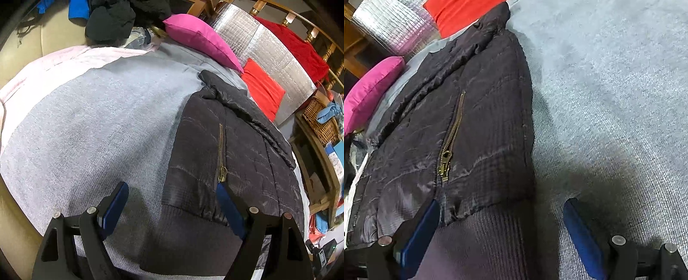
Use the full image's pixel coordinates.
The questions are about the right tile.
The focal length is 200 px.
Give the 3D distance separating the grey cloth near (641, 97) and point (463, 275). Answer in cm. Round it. 18 centimeters.
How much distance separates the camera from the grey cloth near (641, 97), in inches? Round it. 5 inches.
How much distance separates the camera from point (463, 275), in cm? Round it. 11 centimeters.
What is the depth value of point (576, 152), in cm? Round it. 13 centimeters.
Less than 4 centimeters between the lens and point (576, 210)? No.
